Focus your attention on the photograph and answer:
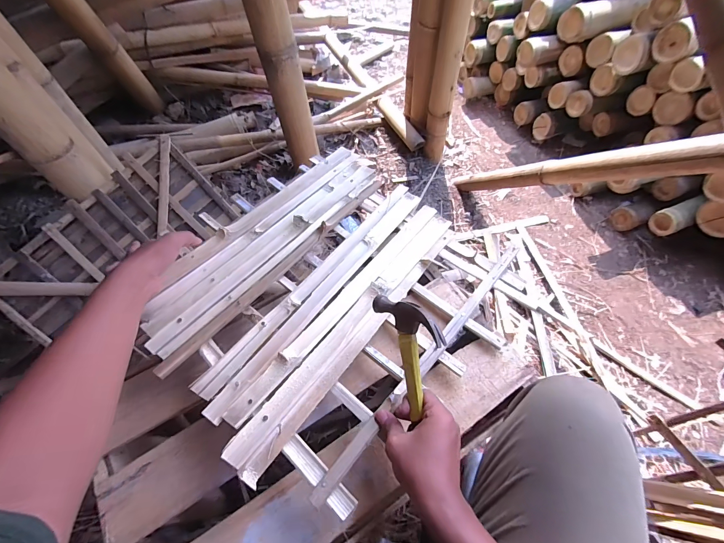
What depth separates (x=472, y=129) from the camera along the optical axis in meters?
1.430

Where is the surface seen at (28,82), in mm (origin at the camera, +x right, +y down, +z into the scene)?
(-668, -379, 661)

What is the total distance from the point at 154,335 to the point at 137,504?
0.209 m

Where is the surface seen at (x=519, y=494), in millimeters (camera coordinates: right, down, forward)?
(171, 242, 358)

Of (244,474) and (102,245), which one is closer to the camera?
(244,474)

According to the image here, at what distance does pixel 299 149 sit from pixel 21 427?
940mm

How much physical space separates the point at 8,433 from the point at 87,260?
619 millimetres

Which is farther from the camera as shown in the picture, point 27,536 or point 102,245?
point 102,245

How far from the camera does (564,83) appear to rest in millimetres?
1160

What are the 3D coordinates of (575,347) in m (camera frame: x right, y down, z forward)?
(0.557, 0.197, 0.862)

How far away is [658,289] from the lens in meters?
0.980

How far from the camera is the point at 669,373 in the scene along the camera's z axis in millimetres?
855

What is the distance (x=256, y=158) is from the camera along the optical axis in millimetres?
1201

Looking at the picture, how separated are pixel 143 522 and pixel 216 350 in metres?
0.216

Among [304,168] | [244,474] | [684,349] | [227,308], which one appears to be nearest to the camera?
[244,474]

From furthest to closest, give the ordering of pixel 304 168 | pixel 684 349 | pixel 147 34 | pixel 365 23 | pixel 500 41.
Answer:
pixel 365 23, pixel 500 41, pixel 147 34, pixel 684 349, pixel 304 168

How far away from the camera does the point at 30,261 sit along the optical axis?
71.7 centimetres

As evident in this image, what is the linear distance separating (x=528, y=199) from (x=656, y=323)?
52.2 cm

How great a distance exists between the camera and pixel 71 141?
0.698m

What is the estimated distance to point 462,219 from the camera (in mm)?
1122

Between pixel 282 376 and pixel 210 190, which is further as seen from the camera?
pixel 210 190

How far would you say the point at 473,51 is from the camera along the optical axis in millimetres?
1396

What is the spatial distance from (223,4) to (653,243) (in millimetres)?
1694
